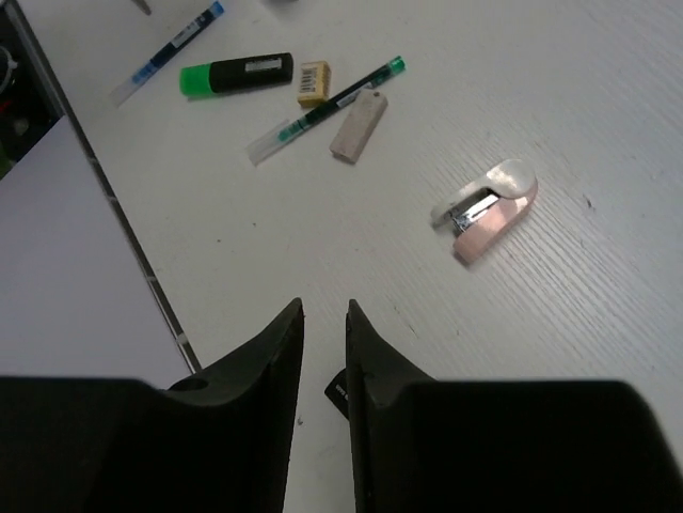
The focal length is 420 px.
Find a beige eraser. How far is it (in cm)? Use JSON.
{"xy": [368, 107], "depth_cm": 31.1}
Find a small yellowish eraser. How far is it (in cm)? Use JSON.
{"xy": [314, 86], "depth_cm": 32.7}
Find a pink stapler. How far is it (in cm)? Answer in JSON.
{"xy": [485, 208], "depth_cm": 26.2}
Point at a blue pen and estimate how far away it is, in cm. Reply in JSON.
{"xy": [122, 93], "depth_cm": 41.4}
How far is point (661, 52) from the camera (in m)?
0.262
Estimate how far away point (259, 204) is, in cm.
34.1
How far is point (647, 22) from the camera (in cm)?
26.8
